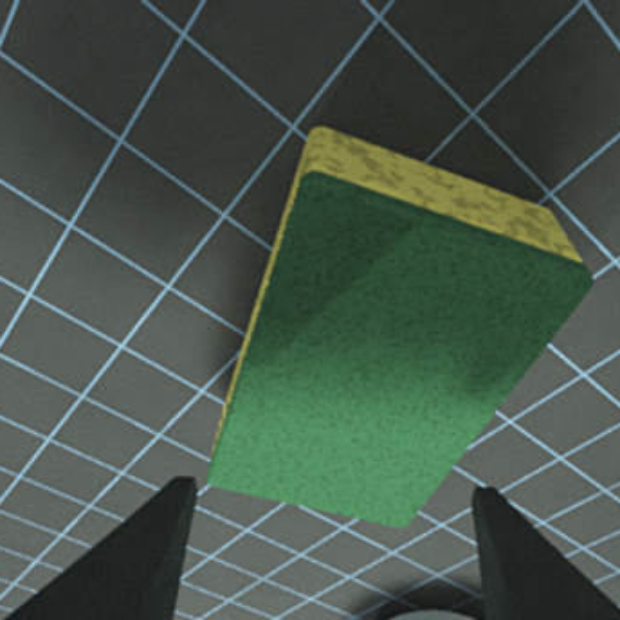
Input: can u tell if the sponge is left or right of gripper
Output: right
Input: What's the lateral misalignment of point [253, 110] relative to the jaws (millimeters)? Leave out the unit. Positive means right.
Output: -19
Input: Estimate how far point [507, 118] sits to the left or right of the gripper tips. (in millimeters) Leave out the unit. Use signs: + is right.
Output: 37
